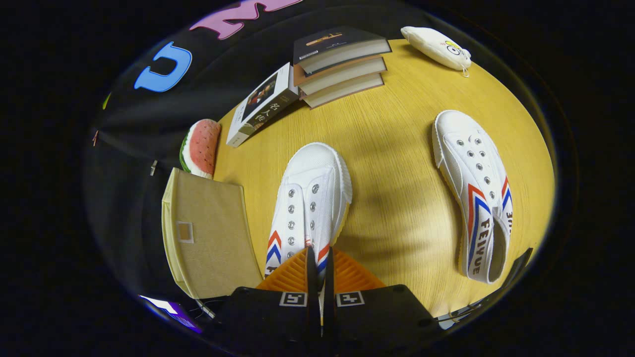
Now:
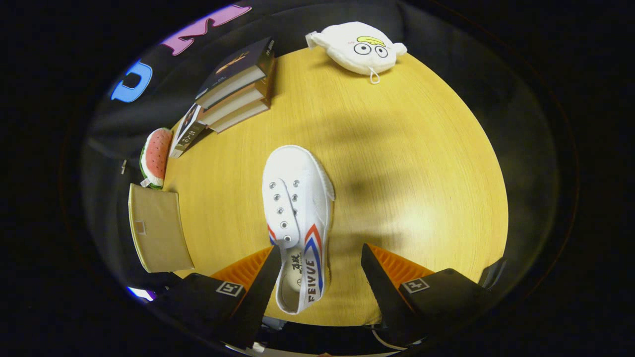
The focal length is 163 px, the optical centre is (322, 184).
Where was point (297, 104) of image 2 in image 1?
[415, 83]
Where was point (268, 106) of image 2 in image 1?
[382, 81]
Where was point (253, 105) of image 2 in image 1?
[369, 77]
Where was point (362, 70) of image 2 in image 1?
[456, 65]
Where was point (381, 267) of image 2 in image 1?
on the gripper
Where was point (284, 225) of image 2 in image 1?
[487, 180]
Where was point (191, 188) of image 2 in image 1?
[271, 176]
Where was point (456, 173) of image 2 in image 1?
out of view
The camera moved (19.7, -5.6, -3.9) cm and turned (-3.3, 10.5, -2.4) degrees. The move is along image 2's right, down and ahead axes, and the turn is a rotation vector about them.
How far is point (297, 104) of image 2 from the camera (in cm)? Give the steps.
In image 1: (415, 83)
Lens distortion: too large to triangulate
Estimated depth ≈ 27.3 cm
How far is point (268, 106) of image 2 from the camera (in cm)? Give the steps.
In image 1: (382, 81)
Lens distortion: too large to triangulate
Estimated depth ≈ 29.3 cm
